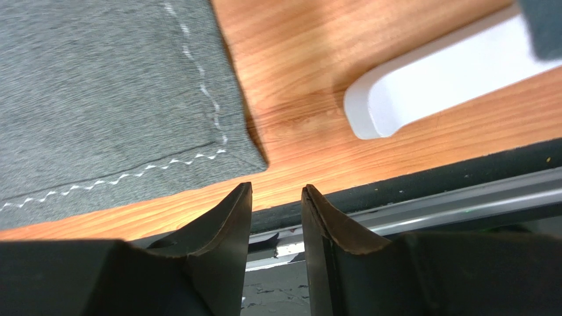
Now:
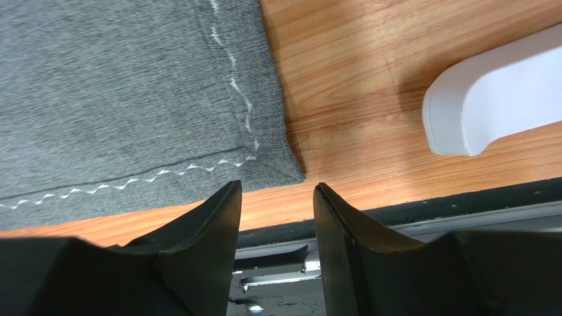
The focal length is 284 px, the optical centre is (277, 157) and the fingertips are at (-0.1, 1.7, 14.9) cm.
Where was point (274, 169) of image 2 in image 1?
[240, 160]
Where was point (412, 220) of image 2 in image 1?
[368, 207]
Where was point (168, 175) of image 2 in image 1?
[154, 169]
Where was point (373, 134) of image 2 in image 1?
[318, 127]
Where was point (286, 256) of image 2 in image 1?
[261, 244]
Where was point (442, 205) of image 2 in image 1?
[390, 191]
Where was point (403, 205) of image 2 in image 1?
[353, 189]
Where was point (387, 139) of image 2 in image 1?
[330, 131]
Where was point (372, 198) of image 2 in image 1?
[327, 184]
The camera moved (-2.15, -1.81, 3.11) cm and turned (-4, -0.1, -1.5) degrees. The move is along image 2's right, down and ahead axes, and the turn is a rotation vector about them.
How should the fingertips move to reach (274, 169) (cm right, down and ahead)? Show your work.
In image 1: (240, 160)
Lens distortion: small
With the camera's turn undone = (240, 160) rotated by (4, 0.1, 1.5) degrees = (241, 139)
Disparity in x = 241 − 274 = -33 px
Pixels from centre = 241 − 277 = -36 px
Depth = (focal length × move right − pixels from centre × move ahead) ÷ disparity = (284 × (-2.15) − (-36) × 3.11) ÷ (-33) = (-610.6 − (-111.96)) ÷ (-33) = -498.64 ÷ (-33) = 15.1 cm
Right of the camera = (x − centre x) × depth ÷ focal length = (274 − 277) × 15.1 ÷ 284 = -0.2 cm
Down from the camera = (y − centre y) × depth ÷ focal length = (169 − 157) × 15.1 ÷ 284 = 0.6 cm
Offset = (right, down, depth) − fingertips = (-0.2, 0.6, 15.1) − (-0.1, 1.7, 14.9) = (-0.1, -1.1, 0.2) cm
Would closing now pinch that exact spot? maybe
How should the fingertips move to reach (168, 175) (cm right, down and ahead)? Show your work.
In image 1: (154, 169)
Lens distortion: small
With the camera's turn undone = (154, 169) rotated by (4, 0.1, 1.5) degrees = (155, 146)
Disparity in y = 146 − 175 = -29 px
Pixels from centre = 146 − 157 = -11 px
Depth = (focal length × move down − pixels from centre × move ahead) ÷ disparity = (284 × (-1.81) − (-11) × 3.11) ÷ (-29) = (-514.04 − (-34.21)) ÷ (-29) = -479.83 ÷ (-29) = 16.5 cm
Right of the camera = (x − centre x) × depth ÷ focal length = (168 − 277) × 16.5 ÷ 284 = -6.3 cm
Down from the camera = (y − centre y) × depth ÷ focal length = (175 − 157) × 16.5 ÷ 284 = 1.0 cm
Offset = (right, down, depth) − fingertips = (-6.3, 1.0, 16.5) − (-0.1, 1.7, 14.9) = (-6.2, -0.7, 1.6) cm
Would closing now pinch that exact spot? no
